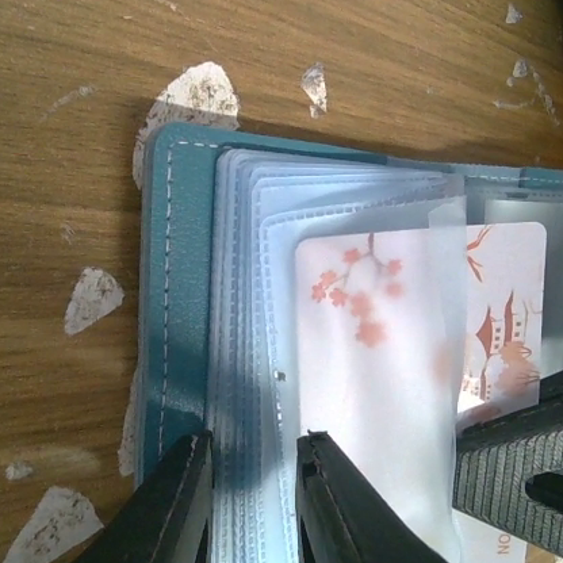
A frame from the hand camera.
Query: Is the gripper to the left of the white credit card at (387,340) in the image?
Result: Yes
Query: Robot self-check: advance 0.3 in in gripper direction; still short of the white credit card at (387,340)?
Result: Yes
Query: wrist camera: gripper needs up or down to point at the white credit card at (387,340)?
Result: Up, as the camera sees it.
